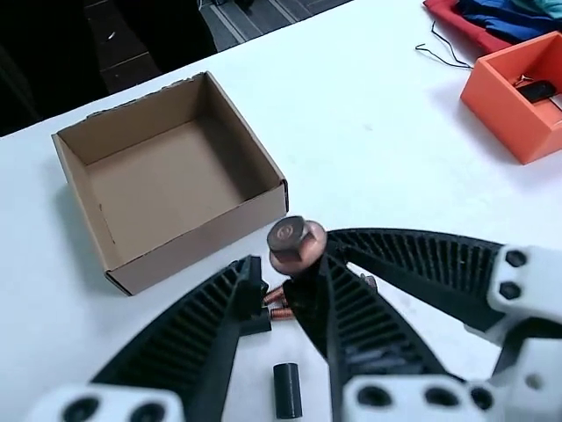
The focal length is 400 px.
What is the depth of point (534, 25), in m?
0.406
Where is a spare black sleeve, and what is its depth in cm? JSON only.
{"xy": [286, 389], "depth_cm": 27.1}
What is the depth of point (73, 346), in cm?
30.5
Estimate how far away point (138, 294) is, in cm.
32.4
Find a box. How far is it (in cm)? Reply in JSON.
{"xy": [193, 233], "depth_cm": 30.1}
